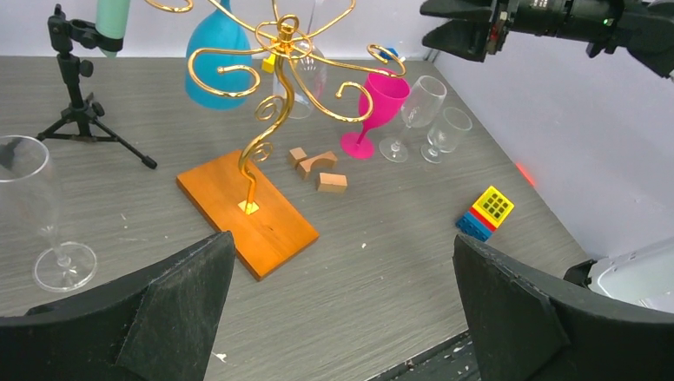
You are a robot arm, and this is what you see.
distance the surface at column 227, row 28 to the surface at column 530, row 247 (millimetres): 697
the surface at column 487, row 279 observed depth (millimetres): 110
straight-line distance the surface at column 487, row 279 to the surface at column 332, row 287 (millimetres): 486
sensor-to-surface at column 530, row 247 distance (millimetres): 767
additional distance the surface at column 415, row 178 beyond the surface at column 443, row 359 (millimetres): 228
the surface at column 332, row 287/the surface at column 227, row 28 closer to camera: surface at column 227, row 28
